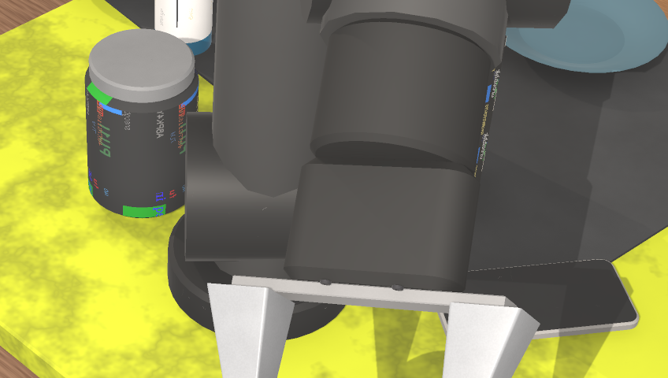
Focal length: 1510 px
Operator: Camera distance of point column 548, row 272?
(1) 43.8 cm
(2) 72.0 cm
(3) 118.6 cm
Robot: (3) 118.6 cm
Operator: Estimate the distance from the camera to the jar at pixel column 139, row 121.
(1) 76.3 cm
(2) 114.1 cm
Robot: (2) 114.1 cm
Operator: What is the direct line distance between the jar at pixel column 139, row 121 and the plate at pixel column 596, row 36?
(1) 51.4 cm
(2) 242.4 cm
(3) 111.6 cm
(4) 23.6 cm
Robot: (1) 51.4 cm
